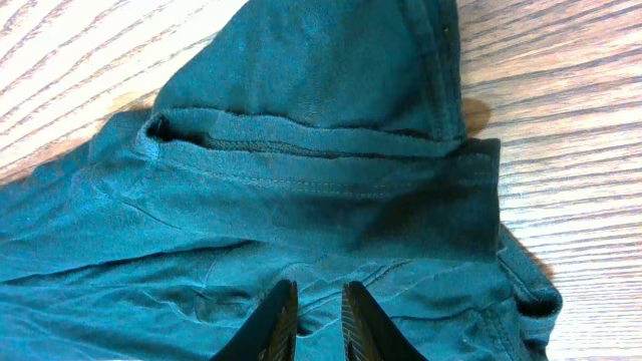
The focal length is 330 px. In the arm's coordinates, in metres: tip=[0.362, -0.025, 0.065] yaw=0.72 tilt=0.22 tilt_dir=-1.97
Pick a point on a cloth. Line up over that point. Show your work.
Cloth: at (297, 171)
Where the gripper would land: (348, 178)
Offset right in the image ≈ -0.020 m
Offset up in the image ≈ 0.012 m
Image right, in the arm's axes = (cos(yaw), sin(yaw)) = (cos(0.72), sin(0.72)) = (0.752, 0.659)
Image up, in the arm's axes = (-sin(yaw), cos(yaw)) = (-0.659, 0.752)
Move = offset right × image right + offset up × image up = -0.020 × (0.752, 0.659) + 0.012 × (-0.659, 0.752) = (-0.023, -0.004) m
Goal = tip + move = (0.362, -0.025) + (-0.023, -0.004) = (0.339, -0.029) m
Length of the move = √((-0.023)² + (-0.004)²) = 0.023 m
Already lined up (within 0.02 m)? 0.023 ≥ 0.02, so no
